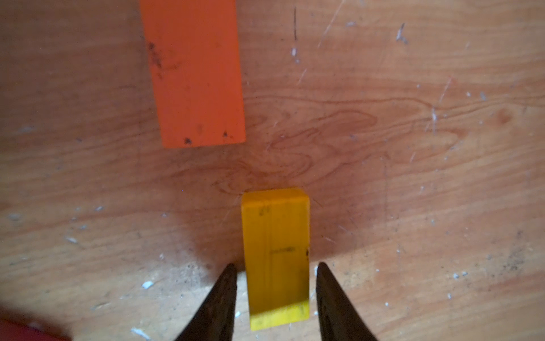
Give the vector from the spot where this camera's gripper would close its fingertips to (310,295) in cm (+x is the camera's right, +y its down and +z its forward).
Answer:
(1.9, 1.9, 1.3)

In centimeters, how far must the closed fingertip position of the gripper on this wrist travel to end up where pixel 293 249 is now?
2.4

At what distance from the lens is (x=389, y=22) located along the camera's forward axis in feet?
0.281

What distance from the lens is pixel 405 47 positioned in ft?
0.293

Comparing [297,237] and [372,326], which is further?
[372,326]

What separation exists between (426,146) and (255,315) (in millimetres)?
115

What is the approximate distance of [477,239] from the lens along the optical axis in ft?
0.398

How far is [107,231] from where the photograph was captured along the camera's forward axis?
0.082 m

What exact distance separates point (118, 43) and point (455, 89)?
15.3cm

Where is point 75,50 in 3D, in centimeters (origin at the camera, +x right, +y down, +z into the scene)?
(-7.3, -3.9, 6.9)

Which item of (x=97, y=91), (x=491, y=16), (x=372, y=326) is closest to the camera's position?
(x=97, y=91)

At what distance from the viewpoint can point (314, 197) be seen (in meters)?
0.096

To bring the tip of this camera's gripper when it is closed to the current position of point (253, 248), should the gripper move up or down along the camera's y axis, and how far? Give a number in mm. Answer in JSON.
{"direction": "up", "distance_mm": 19}

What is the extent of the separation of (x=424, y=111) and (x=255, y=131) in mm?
87

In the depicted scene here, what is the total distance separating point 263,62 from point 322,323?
10.7 cm

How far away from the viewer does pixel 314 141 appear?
0.090m

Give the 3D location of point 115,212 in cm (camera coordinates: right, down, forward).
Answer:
(-6.8, 1.9, 8.1)

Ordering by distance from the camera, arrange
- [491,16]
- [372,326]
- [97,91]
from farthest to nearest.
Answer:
[372,326] > [491,16] > [97,91]

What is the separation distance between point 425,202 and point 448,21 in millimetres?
86

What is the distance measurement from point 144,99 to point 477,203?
18.5cm

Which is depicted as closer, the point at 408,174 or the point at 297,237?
the point at 297,237

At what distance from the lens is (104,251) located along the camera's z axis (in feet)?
0.274

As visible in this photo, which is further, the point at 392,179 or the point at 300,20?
the point at 392,179

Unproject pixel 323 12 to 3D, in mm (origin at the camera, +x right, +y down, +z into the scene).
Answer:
(20, -60, 80)

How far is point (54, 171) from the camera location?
7.5 centimetres

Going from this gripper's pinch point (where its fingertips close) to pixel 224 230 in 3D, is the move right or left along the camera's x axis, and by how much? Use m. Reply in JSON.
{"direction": "left", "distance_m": 0.025}

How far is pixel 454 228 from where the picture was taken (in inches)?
4.57
